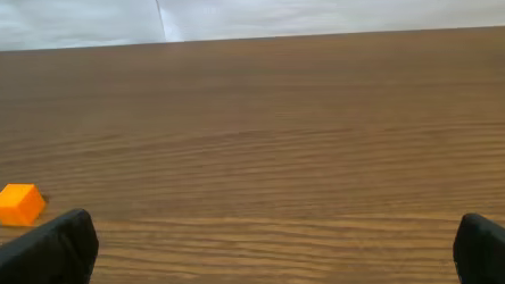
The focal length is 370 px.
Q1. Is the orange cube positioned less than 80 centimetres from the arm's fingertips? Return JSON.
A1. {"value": true}

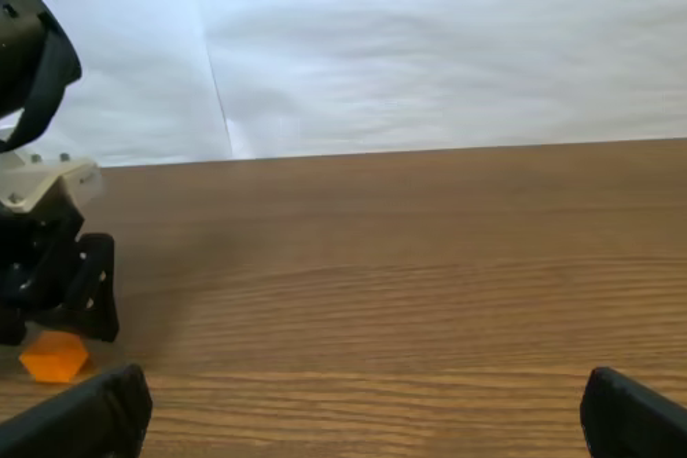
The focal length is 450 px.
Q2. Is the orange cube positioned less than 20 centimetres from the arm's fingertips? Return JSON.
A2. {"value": false}

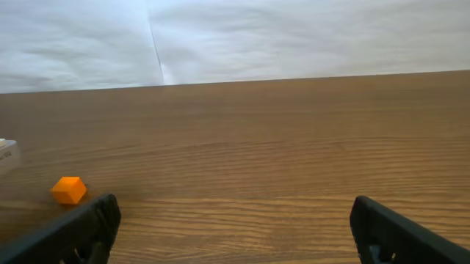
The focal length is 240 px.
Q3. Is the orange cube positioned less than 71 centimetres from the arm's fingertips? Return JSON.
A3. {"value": true}

